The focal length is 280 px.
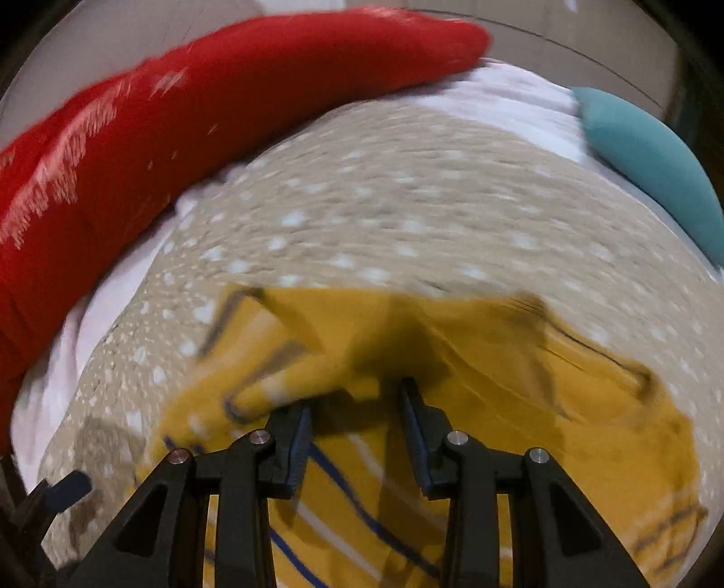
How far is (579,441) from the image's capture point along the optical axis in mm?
106

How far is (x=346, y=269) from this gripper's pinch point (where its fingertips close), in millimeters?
87

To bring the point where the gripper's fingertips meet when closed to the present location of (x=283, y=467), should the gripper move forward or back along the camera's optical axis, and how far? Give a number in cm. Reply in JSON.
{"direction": "back", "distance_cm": 6.4}

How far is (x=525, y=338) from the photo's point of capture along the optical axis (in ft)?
0.461

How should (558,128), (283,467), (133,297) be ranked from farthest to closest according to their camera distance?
(558,128) → (133,297) → (283,467)

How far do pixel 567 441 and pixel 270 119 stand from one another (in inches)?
15.57

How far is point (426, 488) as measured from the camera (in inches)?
2.39

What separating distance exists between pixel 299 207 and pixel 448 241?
0.408ft

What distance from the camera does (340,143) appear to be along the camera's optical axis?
0.263 m

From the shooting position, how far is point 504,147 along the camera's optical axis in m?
0.255

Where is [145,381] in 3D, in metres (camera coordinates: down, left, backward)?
(0.051, 0.150, -0.149)

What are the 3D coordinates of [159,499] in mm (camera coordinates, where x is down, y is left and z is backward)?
(50, 52, -46)

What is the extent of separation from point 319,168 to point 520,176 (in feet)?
0.695

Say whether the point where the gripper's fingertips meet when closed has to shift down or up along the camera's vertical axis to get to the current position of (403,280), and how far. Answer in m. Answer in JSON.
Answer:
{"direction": "up", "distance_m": 0.055}

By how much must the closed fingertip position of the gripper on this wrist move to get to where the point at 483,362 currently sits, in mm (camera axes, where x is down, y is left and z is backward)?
(-8, -65, -5)

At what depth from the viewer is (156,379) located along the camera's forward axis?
14.9cm

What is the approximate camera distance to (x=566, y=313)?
15.6 cm

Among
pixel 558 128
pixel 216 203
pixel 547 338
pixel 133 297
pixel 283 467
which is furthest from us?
pixel 558 128

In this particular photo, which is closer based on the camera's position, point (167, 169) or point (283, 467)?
point (283, 467)

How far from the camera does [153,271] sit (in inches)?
7.76

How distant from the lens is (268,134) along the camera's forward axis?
0.886ft

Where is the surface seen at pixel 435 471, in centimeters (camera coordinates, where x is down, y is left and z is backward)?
(4.4, -2.1, -6.3)

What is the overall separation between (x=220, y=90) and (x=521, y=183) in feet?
1.060

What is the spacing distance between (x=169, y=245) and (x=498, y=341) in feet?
0.903

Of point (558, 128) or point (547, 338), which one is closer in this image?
point (547, 338)

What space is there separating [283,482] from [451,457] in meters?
0.046

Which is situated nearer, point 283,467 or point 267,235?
point 283,467
